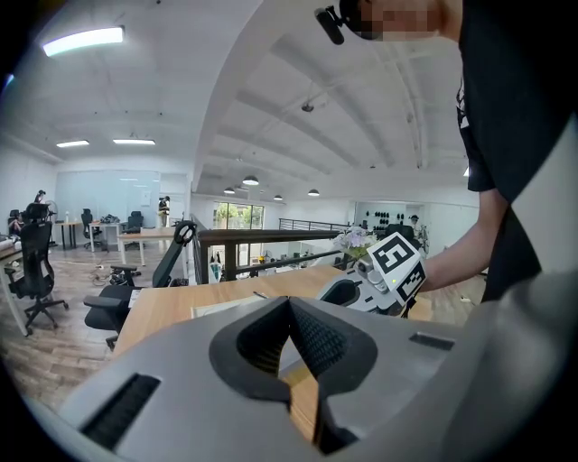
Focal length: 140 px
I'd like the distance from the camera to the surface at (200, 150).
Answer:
The range from the camera to the surface at (200, 150) is 1884 millimeters.
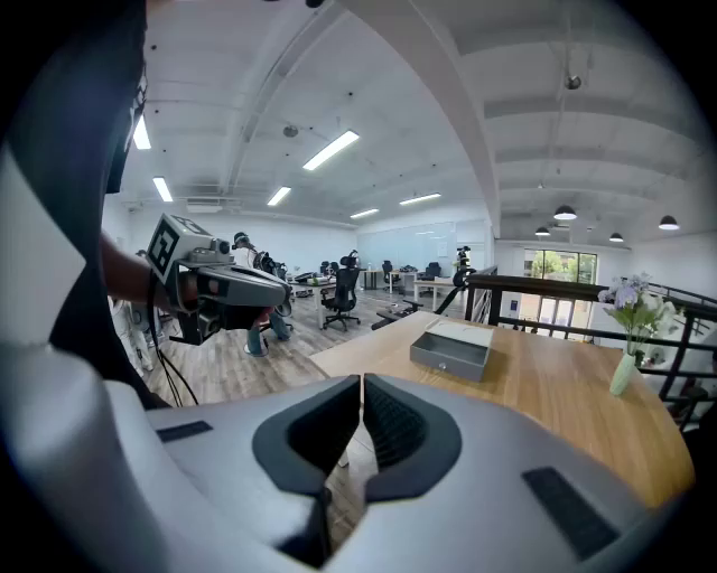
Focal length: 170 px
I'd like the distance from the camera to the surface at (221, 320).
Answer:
The range from the camera to the surface at (221, 320) is 188 millimeters.
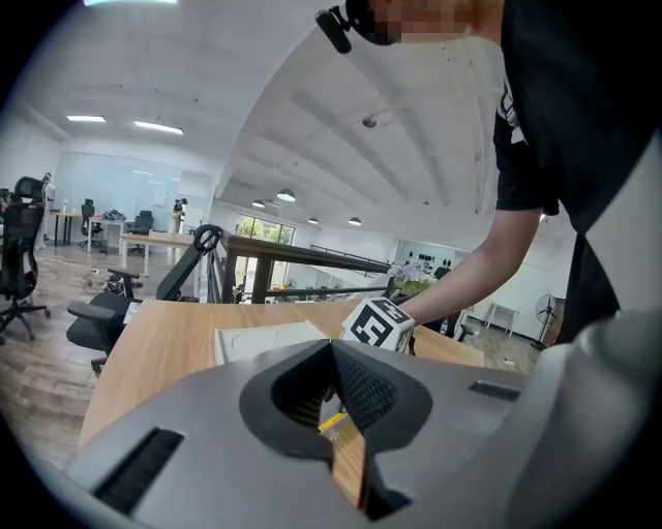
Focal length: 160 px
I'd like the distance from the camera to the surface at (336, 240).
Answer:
The range from the camera to the surface at (336, 240) is 6571 millimeters.
